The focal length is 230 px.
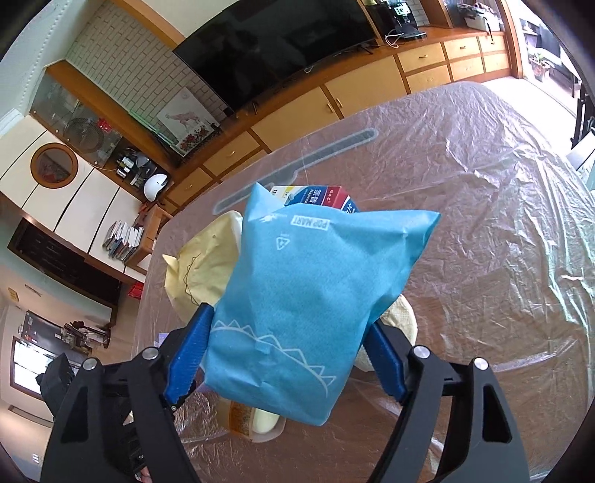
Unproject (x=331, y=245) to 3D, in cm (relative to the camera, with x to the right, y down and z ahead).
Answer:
(1.6, -0.2, 8.1)

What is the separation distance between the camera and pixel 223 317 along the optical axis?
0.094 meters

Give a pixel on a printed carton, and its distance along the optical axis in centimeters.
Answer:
(316, 196), 16.9 centimeters

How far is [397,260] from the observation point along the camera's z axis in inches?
3.01

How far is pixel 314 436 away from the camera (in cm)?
12.4

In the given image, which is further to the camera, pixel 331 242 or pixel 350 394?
pixel 350 394

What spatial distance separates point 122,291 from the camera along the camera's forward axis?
8.849 feet

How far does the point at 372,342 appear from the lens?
0.283 ft

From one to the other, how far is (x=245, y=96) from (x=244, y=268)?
1663mm

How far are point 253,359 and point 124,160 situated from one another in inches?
92.20

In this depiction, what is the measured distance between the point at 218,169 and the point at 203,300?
1.593m

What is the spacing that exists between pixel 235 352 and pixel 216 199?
31.6cm

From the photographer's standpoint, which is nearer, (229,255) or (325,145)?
(229,255)

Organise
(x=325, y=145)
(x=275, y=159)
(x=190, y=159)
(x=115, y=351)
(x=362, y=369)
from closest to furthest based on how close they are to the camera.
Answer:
1. (x=362, y=369)
2. (x=325, y=145)
3. (x=275, y=159)
4. (x=190, y=159)
5. (x=115, y=351)

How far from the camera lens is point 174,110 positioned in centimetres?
151.5

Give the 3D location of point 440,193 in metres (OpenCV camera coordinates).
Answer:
(0.128, -0.049, 0.156)

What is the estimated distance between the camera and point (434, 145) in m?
0.176

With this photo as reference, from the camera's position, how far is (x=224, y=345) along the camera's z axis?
90 millimetres

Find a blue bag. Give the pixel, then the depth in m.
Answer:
(308, 297), 0.079 m
